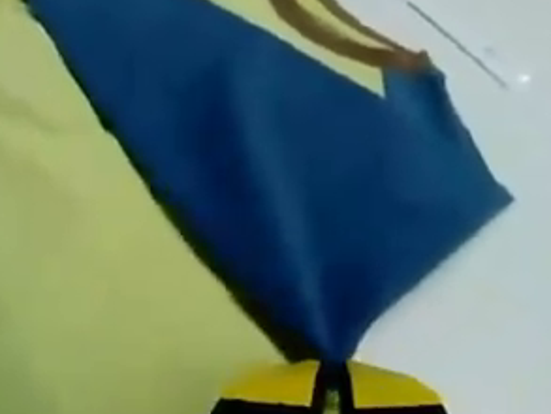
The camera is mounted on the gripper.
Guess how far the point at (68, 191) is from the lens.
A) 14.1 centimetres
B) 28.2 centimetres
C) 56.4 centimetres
A
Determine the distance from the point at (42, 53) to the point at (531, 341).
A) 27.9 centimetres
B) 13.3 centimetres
A
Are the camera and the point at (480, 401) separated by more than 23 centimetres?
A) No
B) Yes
A
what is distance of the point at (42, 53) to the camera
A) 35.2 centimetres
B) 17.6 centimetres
B
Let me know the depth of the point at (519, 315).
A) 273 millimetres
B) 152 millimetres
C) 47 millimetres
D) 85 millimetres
B
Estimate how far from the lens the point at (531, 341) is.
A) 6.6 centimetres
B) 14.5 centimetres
B
